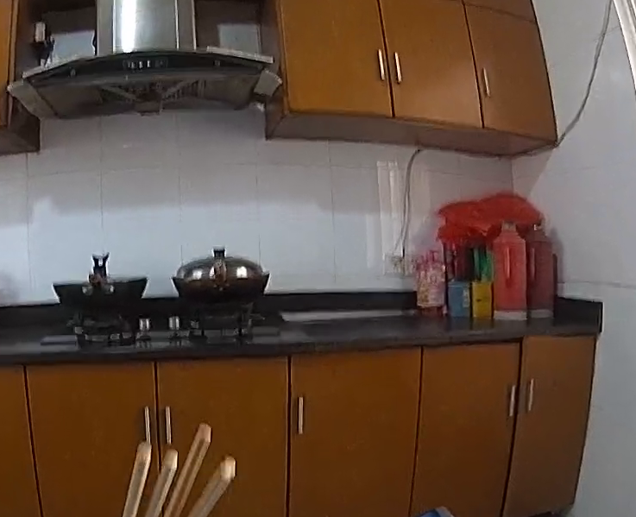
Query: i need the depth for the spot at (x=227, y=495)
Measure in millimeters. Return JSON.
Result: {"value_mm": 1437}
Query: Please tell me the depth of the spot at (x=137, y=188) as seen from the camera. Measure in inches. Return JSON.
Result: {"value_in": 76.6}
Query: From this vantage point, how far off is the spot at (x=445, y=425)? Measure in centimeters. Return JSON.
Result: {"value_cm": 161.1}
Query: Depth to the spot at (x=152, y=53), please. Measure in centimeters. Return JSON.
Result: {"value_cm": 151.2}
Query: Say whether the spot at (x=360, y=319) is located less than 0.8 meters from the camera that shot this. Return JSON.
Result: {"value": false}
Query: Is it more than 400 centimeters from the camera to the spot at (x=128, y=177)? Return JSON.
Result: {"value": false}
